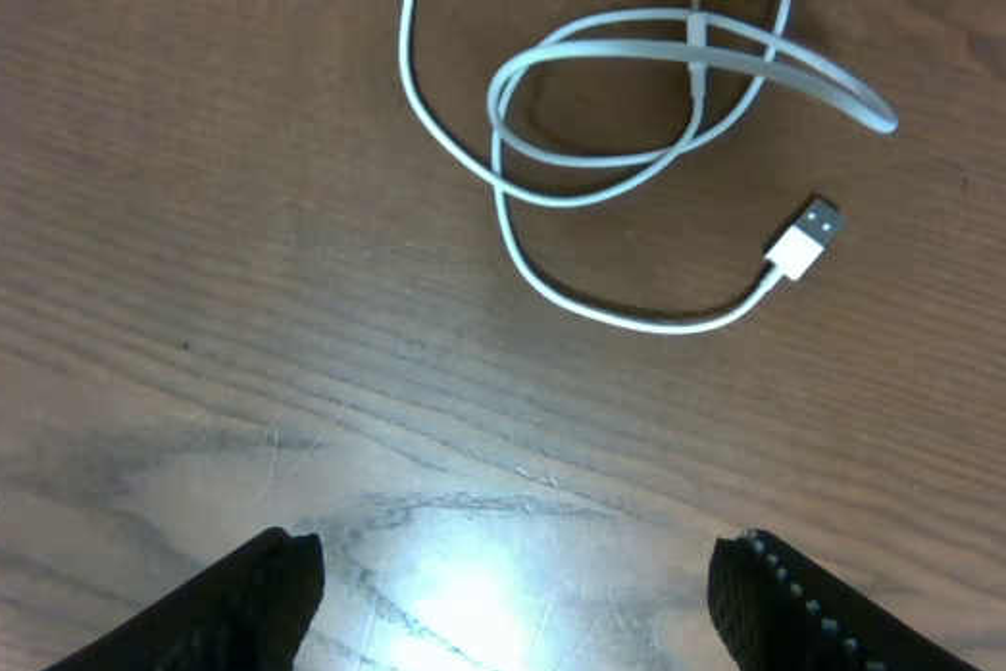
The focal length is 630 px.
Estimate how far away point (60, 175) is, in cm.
20.9
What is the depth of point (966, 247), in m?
0.215
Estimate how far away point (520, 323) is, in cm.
21.7
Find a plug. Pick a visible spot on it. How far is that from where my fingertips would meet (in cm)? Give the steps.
Where the fingertips would meet: at (512, 568), depth: about 9.5 cm
Plug: at (797, 248), depth: about 21.0 cm
Ahead = object depth - fingertip depth = 21.0 - 9.5 = 11.5 cm
Right of the fingertips: about 9.5 cm
Down from the fingertips: about -6.7 cm
Straight-line distance = sqrt(ahead^2 + right^2 + down^2) = sqrt(11.5^2 + 9.5^2 + (-6.7)^2) = 16.4 cm
